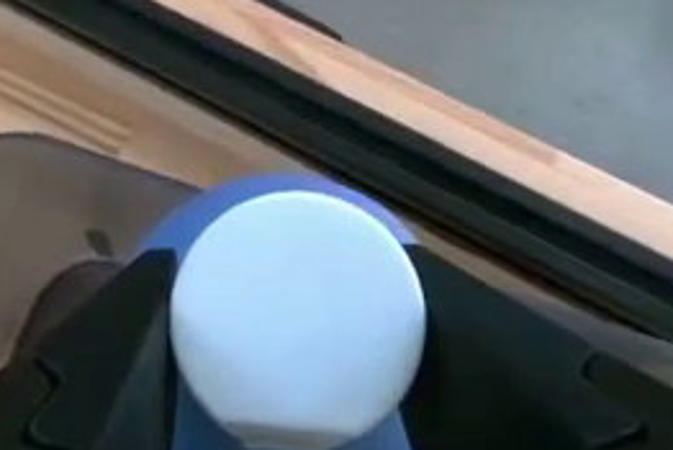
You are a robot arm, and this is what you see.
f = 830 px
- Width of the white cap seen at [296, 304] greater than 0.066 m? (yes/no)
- no
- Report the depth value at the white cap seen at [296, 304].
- approximately 0.089 m
